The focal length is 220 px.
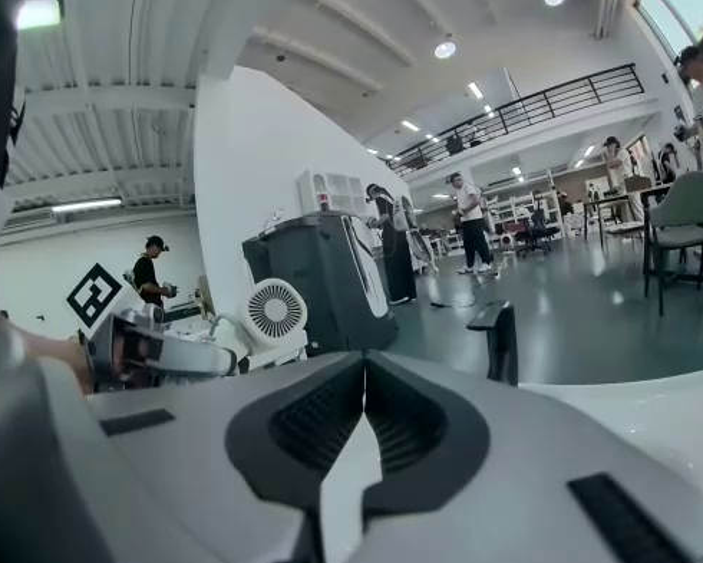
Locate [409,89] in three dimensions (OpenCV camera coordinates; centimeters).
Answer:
(170.1, -582.6, 490.0)

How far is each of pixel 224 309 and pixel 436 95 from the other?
727.2 cm

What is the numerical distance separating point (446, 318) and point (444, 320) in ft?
0.19

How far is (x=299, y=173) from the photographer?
102.15 inches

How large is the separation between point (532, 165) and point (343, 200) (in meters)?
6.14

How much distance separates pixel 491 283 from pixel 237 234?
106.09 inches

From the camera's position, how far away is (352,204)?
2925 millimetres

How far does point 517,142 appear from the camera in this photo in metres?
3.58

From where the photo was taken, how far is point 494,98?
4.85m

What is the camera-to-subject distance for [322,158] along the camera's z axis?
284.5cm

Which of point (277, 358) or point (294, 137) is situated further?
point (294, 137)

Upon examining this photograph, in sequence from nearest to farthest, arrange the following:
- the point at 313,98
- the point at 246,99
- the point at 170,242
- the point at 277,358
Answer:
1. the point at 277,358
2. the point at 246,99
3. the point at 170,242
4. the point at 313,98

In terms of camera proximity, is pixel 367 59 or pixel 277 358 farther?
pixel 367 59

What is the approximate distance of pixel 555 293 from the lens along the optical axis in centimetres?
148.7

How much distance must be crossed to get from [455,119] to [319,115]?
6468mm

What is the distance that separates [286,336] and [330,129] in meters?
3.78

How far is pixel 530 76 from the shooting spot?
9.324 ft

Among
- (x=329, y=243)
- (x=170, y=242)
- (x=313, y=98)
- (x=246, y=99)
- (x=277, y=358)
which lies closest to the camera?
(x=277, y=358)

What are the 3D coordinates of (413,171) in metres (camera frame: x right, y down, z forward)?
(1.860, -3.280, 5.769)

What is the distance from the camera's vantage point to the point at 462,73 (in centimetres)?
388.4

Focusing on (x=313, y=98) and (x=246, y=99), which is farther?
(x=313, y=98)

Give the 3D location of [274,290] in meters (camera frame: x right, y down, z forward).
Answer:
(-0.082, 0.011, 0.229)

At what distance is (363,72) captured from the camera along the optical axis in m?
4.63
